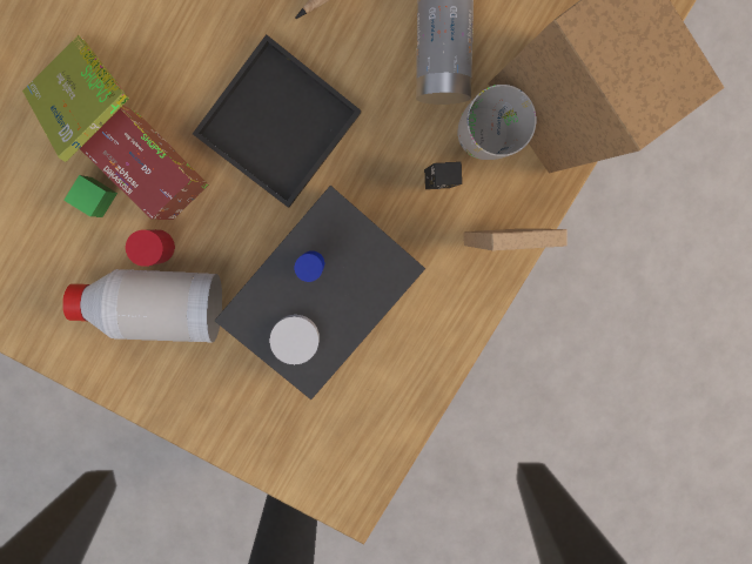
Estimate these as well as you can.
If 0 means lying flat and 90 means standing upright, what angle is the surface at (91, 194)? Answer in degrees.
approximately 0 deg
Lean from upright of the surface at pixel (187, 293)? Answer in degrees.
approximately 58 deg
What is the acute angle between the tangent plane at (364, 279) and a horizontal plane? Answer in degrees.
approximately 0 deg
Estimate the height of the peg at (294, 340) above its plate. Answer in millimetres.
approximately 11 millimeters
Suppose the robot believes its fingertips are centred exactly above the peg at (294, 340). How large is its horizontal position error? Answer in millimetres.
approximately 51 millimeters
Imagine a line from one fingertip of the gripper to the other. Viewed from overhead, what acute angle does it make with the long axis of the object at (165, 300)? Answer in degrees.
approximately 4 deg
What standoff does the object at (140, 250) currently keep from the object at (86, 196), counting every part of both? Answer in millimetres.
approximately 36 millimeters
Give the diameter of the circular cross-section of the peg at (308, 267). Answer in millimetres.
approximately 18 millimeters
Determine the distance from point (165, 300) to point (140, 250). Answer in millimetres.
approximately 49 millimeters
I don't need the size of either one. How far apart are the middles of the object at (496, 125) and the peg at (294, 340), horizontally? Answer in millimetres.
approximately 225 millimeters
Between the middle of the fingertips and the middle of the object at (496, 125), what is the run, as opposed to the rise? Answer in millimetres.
approximately 174 millimeters
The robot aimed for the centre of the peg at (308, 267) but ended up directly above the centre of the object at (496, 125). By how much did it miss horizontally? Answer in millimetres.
approximately 178 millimeters
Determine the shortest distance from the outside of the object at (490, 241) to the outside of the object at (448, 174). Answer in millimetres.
approximately 40 millimeters
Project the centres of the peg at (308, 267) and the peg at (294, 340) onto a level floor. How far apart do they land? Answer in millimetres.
approximately 57 millimeters
